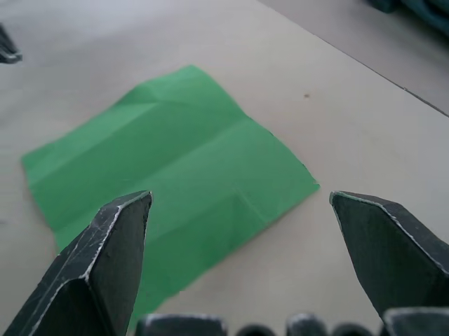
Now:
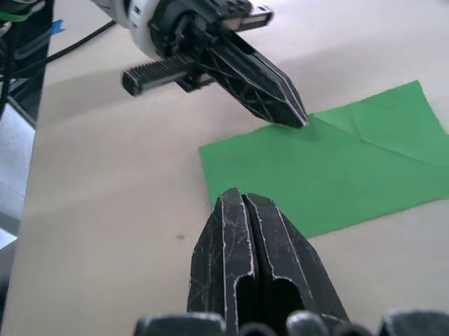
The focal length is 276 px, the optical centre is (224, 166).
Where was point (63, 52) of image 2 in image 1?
out of view
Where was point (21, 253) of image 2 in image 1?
out of view
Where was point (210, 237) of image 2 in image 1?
on the gripper
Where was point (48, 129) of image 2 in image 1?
out of view
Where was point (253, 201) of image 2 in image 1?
on the gripper
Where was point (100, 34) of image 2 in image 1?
out of view
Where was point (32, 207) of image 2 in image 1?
out of view
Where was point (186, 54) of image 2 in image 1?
out of view
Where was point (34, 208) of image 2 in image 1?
out of view
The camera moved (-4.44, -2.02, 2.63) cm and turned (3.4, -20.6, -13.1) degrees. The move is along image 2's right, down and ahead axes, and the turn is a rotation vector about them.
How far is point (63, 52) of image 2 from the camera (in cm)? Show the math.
Same point in image 1: out of view, so can't triangulate
Depth by eye ≈ 35.0 cm
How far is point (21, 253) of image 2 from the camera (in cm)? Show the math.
Same point in image 1: out of view, so can't triangulate
Depth by eye ≈ 20.0 cm
